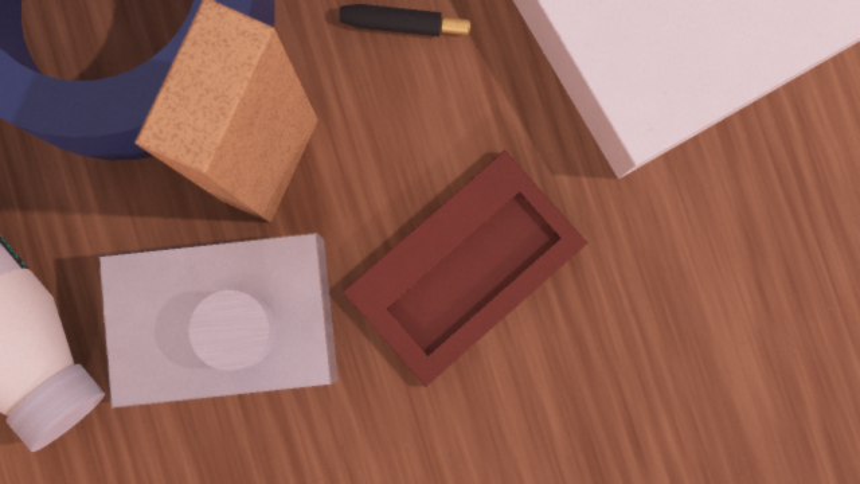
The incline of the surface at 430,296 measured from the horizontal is 0 deg.
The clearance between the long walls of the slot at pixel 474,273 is 2.3 centimetres.
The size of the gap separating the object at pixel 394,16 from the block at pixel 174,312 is 7.9 centimetres.
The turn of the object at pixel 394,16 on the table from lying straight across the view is 6 deg.
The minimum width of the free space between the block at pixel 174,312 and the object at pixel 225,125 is 0.8 centimetres.
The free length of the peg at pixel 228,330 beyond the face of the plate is 1.8 centimetres.
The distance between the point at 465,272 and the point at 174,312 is 10.4 centimetres.
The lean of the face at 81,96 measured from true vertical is 90 deg.
